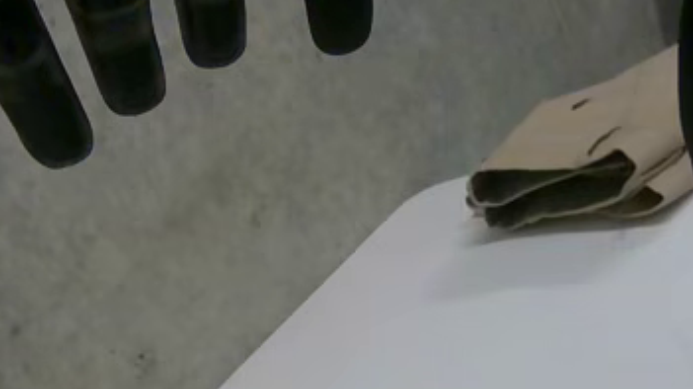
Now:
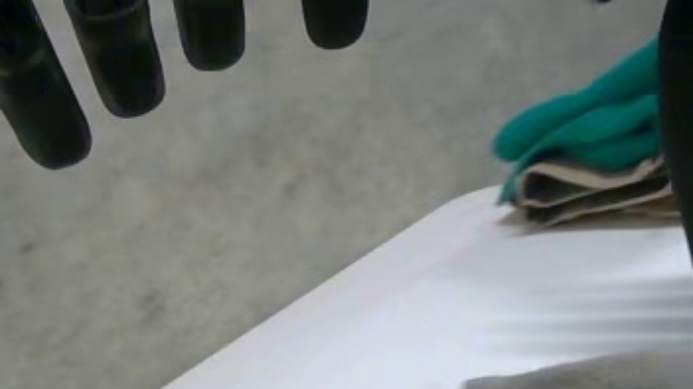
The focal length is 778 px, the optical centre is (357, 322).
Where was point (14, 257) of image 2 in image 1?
[6, 342]
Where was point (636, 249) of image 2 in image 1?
[604, 254]
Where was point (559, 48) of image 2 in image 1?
[483, 30]
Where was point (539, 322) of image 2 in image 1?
[533, 343]
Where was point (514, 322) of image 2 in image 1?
[508, 344]
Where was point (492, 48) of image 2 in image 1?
[421, 43]
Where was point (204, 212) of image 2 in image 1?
[177, 260]
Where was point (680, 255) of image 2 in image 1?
[649, 259]
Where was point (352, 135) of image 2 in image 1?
[304, 155]
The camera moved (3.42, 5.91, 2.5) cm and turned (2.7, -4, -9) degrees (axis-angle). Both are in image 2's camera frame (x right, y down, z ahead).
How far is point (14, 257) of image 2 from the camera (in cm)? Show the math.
In image 1: (6, 342)
Lens distortion: small
Without the rotation = (6, 342) rotated by (-2.7, 4, 9) degrees = (67, 328)
Shift in y = 328 - 257 = 71 px
Pixels from centre = 328 - 322 = 6 px
Depth = (focal length · move down - pixels from centre · move ahead) / shift = (778 · 5.91 - 6 · 2.5) / 71 = (4597.98 - 15) / 71 = 4582.98 / 71 = 64.5 cm
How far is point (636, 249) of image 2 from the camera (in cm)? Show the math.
In image 1: (604, 254)
Lens distortion: small
Without the rotation = (604, 254) rotated by (-2.7, 4, 9) degrees = (669, 334)
Shift in y = 334 - 249 = 85 px
Pixels from centre = 334 - 322 = 12 px
Depth = (focal length · move down - pixels from centre · move ahead) / shift = (778 · 5.91 - 12 · 2.5) / 85 = (4597.98 - 30) / 85 = 4567.98 / 85 = 53.7 cm
